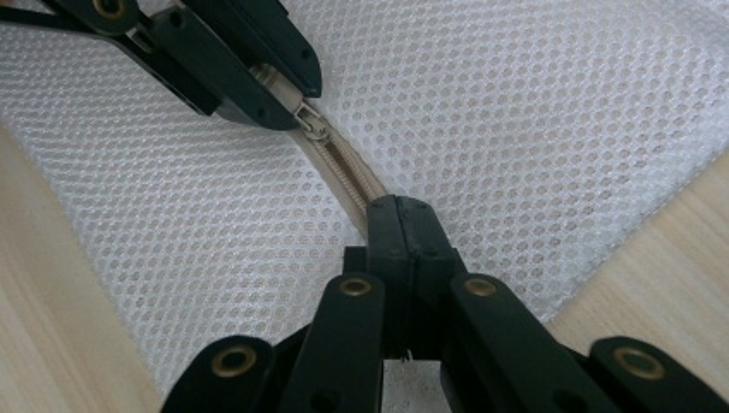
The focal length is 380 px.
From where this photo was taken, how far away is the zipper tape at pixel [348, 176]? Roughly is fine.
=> 12 cm.
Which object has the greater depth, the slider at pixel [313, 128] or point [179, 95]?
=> The slider at pixel [313, 128] is further.
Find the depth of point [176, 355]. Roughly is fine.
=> Close to 11 cm.
